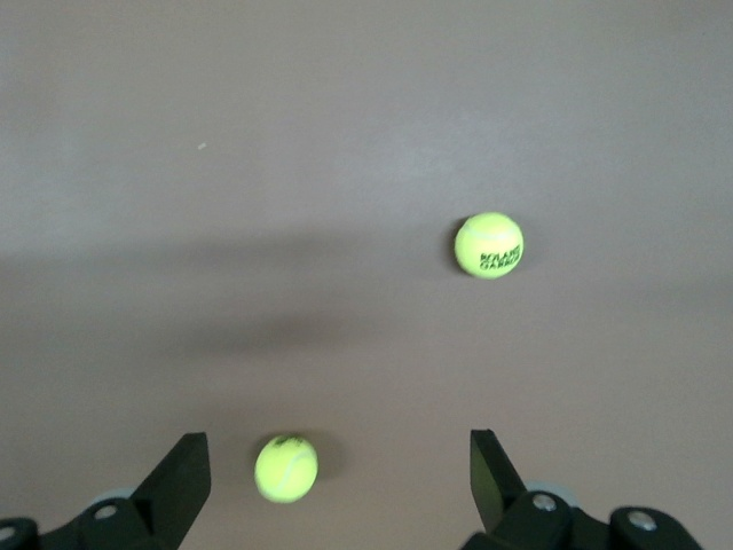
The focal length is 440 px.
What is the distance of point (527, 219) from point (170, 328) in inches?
16.75

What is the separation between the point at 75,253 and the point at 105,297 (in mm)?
59

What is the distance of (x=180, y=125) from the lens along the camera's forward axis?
0.474 m

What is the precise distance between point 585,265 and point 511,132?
0.564 ft

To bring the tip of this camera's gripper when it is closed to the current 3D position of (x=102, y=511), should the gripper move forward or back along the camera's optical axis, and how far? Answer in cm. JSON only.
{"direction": "back", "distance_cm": 6.2}

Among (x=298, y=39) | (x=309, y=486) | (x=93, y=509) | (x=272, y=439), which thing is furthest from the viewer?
(x=272, y=439)

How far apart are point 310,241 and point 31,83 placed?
0.338 metres

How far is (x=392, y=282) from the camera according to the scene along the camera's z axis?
503 millimetres

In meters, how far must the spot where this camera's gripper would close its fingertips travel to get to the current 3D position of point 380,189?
0.358

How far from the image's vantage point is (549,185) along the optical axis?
486mm

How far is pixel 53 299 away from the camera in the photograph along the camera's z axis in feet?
1.656

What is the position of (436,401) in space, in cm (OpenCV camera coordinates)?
(8.0, 14.8, 52.7)

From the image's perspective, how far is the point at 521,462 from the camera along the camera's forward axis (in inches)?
21.30

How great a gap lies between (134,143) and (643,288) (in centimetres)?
59.1

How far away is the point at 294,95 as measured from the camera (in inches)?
18.47

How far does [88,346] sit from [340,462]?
1.077 feet

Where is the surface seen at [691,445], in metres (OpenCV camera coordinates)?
(0.394, 0.206, 0.538)

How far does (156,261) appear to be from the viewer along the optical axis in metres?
0.498

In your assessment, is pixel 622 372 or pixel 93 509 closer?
pixel 93 509

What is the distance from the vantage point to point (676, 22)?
45.9cm

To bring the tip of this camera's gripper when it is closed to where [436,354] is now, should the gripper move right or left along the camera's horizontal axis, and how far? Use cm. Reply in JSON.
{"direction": "right", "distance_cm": 8.9}

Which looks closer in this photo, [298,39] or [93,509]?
[93,509]

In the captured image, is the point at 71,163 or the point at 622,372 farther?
the point at 622,372

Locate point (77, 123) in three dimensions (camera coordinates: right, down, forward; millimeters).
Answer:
(-315, -166, 473)

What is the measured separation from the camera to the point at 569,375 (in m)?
0.523

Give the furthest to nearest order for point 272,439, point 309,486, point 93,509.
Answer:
point 272,439 > point 309,486 > point 93,509

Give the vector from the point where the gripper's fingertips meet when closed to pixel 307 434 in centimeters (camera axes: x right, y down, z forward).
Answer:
(-6.4, 13.1, 37.1)
